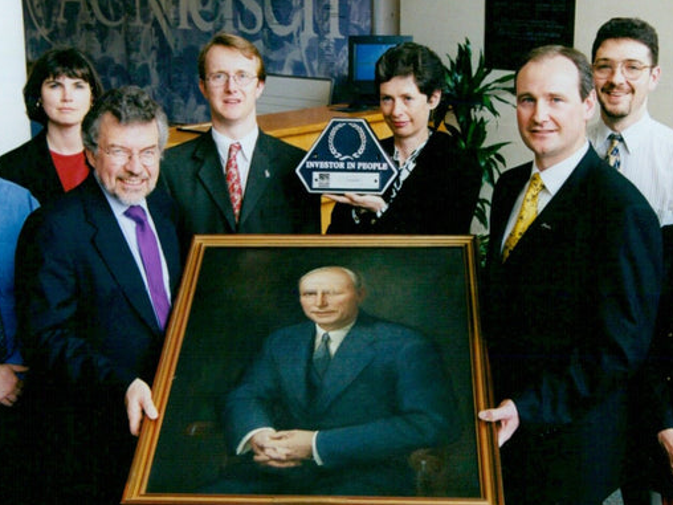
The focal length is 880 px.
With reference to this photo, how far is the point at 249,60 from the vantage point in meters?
2.53

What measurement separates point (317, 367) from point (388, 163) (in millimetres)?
696

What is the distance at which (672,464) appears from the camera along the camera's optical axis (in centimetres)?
212

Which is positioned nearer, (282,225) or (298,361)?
(298,361)

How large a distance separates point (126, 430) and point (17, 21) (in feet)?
7.32

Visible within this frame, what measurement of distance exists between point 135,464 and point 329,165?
100cm

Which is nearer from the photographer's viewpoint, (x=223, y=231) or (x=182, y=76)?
(x=223, y=231)

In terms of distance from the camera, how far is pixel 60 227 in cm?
220

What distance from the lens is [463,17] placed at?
21.2 ft

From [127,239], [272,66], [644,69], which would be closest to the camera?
[127,239]

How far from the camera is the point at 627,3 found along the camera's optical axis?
218 inches

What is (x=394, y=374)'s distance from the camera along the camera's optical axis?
2033mm

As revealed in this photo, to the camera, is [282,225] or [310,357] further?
[282,225]

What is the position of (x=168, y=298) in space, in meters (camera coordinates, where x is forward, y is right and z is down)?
(2.33, -0.44, 0.12)

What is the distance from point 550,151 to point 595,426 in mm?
649

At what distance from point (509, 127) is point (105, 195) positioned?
14.9 feet

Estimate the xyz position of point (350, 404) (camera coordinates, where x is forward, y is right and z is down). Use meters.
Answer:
(1.98, 0.03, 0.34)

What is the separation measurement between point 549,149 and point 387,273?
1.64 ft

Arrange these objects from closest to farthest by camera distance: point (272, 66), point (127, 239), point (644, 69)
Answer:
point (127, 239), point (644, 69), point (272, 66)

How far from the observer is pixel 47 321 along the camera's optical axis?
7.20 feet

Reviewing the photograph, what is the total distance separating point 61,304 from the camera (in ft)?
7.26

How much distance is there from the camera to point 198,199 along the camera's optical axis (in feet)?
8.46

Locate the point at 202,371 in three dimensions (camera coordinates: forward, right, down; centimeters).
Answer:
(208, -31, 28)
